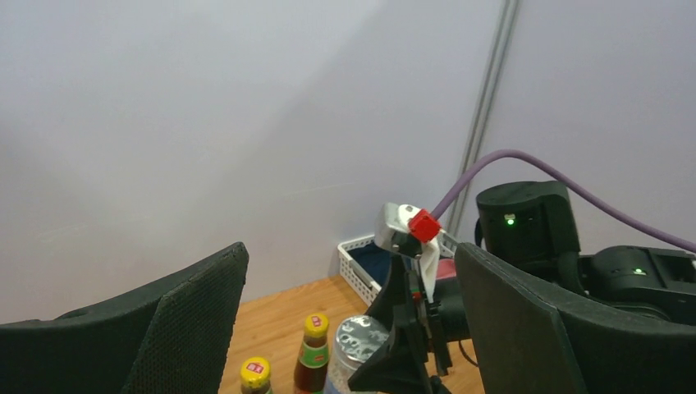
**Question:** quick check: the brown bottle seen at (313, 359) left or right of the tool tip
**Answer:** Left.

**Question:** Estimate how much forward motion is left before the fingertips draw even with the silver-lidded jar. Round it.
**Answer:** Roughly 4 centimetres.

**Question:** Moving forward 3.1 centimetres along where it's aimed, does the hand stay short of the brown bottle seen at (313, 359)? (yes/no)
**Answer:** Yes.

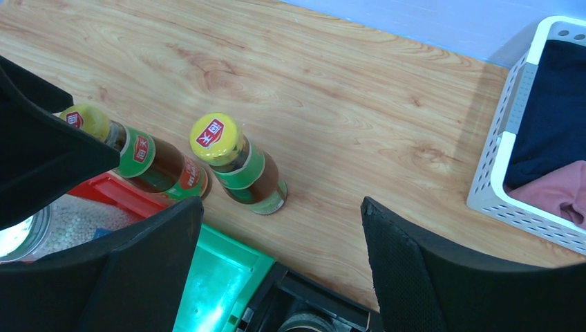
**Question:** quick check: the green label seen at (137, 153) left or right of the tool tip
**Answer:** Left.

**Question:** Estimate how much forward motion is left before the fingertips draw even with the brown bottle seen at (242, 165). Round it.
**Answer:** Roughly 5 centimetres.

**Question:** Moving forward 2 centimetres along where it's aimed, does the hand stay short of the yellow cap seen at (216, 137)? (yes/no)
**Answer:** Yes.

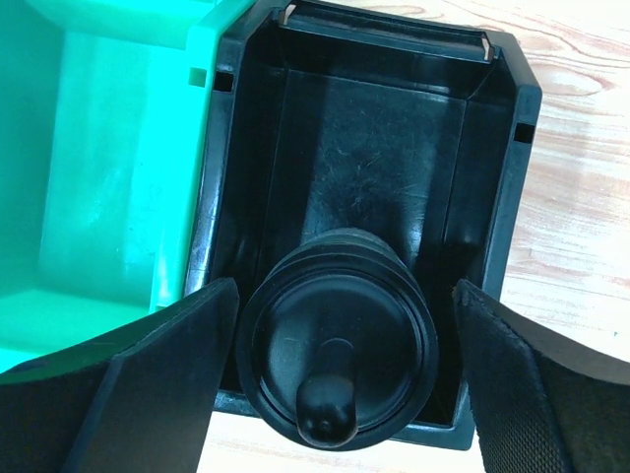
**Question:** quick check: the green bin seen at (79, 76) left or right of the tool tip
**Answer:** Left.

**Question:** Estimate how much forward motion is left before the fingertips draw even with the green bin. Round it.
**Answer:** Roughly 13 centimetres.

